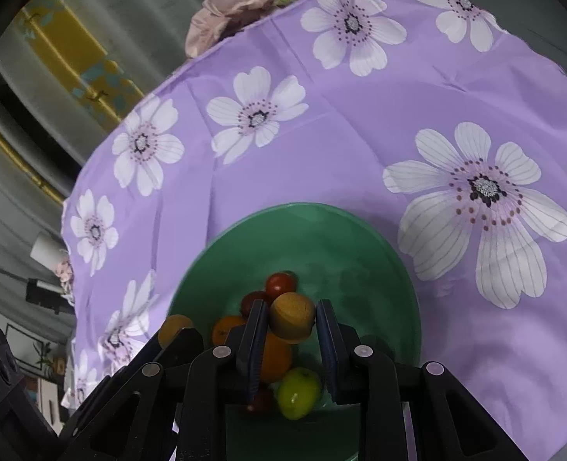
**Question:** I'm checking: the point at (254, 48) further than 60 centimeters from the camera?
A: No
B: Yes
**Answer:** A: No

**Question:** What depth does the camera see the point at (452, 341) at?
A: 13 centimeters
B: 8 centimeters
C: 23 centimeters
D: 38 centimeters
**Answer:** A: 13 centimeters

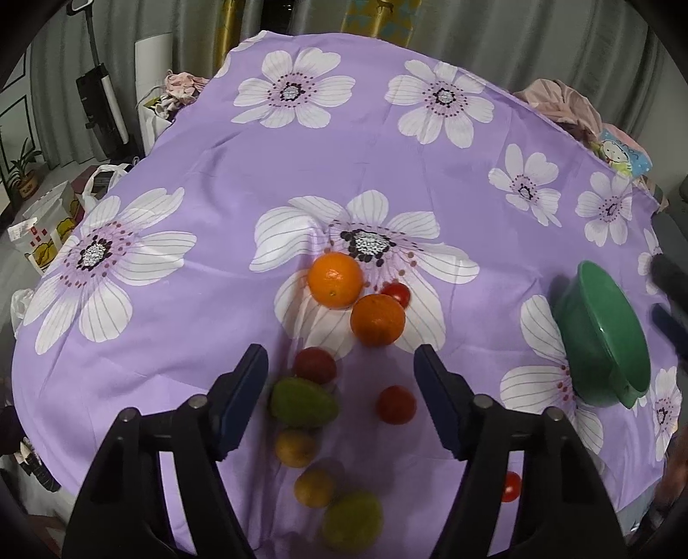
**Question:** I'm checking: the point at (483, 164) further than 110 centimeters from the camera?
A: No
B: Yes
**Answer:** A: No

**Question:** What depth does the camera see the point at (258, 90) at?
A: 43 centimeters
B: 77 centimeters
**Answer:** A: 43 centimeters

